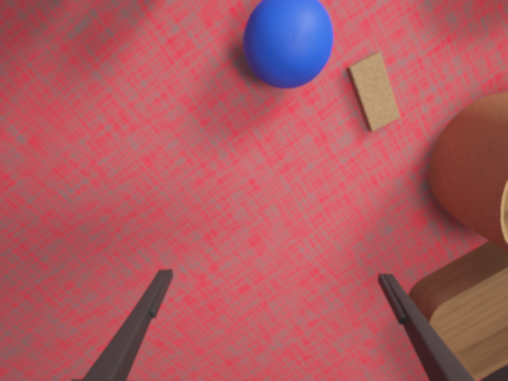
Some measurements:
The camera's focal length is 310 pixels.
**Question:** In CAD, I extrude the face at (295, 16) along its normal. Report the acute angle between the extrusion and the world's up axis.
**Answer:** roughly 22 deg

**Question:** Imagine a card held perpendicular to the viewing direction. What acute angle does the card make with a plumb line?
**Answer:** roughly 70 deg

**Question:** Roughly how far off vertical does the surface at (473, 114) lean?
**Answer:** roughly 7 deg

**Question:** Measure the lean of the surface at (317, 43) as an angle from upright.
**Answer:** roughly 63 deg

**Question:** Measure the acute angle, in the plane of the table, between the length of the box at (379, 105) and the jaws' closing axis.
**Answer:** roughly 64 deg

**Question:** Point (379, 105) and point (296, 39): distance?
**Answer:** roughly 11.9cm

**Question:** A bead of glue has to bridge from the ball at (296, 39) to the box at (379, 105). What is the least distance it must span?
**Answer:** roughly 3.4cm

